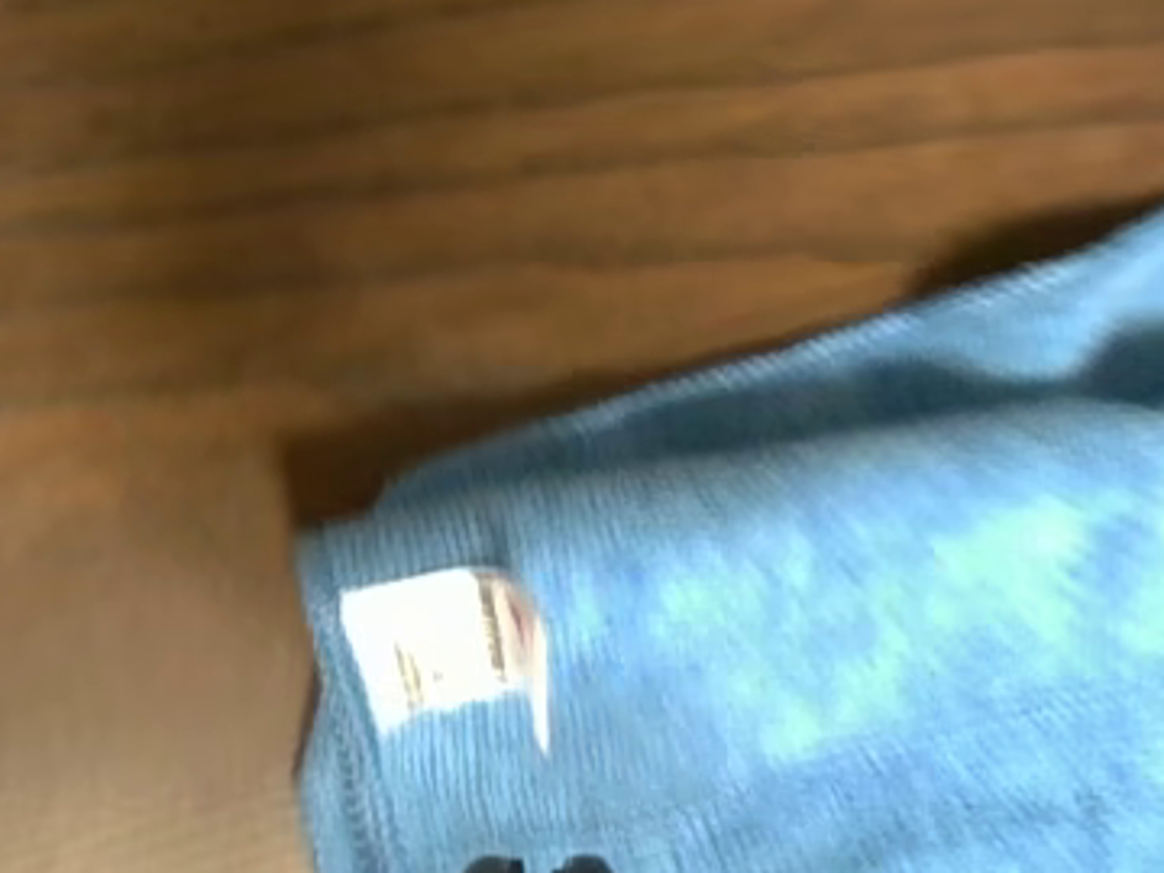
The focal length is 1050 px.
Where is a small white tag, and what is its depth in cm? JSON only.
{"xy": [444, 628], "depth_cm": 15.9}
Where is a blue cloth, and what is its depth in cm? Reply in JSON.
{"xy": [1042, 583], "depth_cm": 18.2}
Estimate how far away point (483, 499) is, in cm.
16.1
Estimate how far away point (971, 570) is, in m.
0.18
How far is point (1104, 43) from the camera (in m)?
0.20
